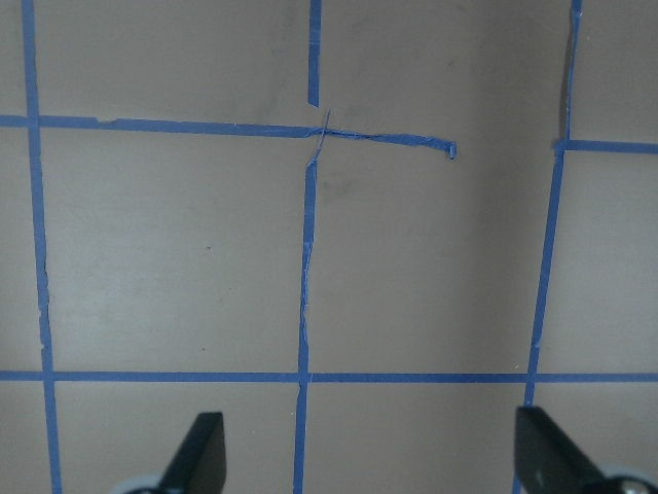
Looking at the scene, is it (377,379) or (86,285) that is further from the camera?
(377,379)

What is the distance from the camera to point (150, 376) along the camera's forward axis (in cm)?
46.7

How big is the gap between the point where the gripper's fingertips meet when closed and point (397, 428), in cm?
36.6

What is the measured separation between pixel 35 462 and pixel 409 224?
44.1 cm

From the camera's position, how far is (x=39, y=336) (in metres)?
0.451

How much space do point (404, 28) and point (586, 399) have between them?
0.421 m

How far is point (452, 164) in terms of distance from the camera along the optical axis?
0.449 meters

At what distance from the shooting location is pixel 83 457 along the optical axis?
1.570 feet

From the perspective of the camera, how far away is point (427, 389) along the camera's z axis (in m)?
0.492

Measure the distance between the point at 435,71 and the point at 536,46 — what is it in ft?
0.313

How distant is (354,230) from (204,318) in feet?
0.549

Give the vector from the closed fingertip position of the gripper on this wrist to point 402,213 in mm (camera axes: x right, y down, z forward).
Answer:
(56, -91, 294)

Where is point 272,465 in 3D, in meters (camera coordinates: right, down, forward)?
(-0.060, 0.225, 0.496)

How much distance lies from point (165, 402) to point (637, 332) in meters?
0.491

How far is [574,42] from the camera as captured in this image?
435 millimetres

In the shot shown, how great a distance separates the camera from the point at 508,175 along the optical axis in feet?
1.492

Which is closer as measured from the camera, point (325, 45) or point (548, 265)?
point (325, 45)

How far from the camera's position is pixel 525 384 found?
1.638ft

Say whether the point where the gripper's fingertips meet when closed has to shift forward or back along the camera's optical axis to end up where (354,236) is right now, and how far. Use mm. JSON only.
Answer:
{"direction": "forward", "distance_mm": 295}

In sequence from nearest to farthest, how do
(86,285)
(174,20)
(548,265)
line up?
(174,20), (86,285), (548,265)

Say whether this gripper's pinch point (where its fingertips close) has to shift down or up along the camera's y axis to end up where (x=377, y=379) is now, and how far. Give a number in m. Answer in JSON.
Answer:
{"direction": "down", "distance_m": 0.075}

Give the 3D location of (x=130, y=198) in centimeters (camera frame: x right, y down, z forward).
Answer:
(-18.2, -4.6, 43.3)

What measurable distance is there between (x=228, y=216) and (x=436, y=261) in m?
0.203

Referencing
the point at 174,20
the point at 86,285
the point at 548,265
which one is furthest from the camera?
the point at 548,265

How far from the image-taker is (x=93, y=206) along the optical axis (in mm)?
432

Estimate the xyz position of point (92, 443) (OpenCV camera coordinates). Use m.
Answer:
(-0.239, 0.194, 0.476)

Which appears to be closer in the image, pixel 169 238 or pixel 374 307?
pixel 169 238
